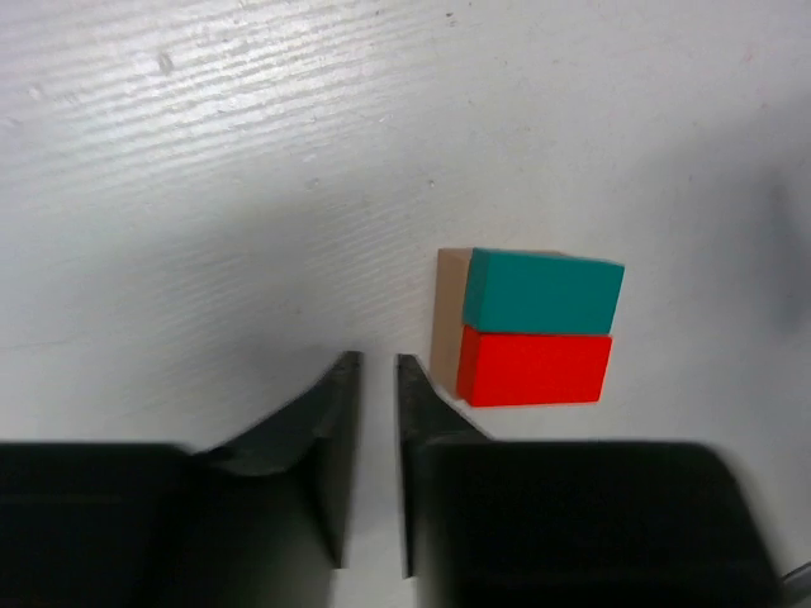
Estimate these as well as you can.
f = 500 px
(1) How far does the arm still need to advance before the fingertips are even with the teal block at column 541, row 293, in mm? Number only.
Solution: 21
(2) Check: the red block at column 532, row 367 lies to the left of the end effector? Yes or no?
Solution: no
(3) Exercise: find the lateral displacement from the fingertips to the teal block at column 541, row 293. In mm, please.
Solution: right 51
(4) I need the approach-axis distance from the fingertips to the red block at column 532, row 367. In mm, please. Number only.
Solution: 7
